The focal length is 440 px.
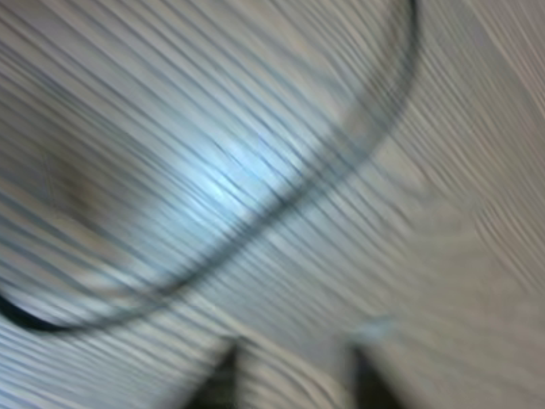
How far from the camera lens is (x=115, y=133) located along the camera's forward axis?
7.07 inches

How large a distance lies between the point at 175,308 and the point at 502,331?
9.18 inches

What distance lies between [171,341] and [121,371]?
0.024m

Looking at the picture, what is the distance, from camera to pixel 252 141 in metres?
0.202

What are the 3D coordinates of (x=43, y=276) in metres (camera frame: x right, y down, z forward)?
(-0.091, 0.029, 0.181)

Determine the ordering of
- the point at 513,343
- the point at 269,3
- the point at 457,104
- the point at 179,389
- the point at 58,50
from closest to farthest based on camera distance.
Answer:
the point at 58,50
the point at 269,3
the point at 179,389
the point at 457,104
the point at 513,343

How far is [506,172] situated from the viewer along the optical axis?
0.887 ft

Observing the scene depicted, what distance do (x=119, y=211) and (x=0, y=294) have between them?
0.053m

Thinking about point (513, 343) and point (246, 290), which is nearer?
point (246, 290)

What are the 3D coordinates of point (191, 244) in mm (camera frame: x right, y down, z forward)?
(-36, 18, 201)

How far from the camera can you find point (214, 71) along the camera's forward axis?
0.621ft

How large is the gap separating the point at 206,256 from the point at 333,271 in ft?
0.231

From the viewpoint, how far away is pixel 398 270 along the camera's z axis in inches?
9.91

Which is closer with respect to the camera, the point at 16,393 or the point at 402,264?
the point at 16,393

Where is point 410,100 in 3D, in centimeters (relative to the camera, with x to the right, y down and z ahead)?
(7.4, -5.6, 23.1)

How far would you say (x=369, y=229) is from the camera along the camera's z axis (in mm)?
238

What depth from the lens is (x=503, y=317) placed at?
11.73 inches

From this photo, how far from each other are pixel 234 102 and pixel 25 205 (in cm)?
9.2

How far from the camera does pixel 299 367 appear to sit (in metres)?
0.239

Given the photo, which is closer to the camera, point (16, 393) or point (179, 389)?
point (16, 393)

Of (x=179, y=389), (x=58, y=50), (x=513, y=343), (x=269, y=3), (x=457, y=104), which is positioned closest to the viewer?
(x=58, y=50)

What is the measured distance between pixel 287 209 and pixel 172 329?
7.8 cm

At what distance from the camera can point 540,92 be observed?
0.879 feet
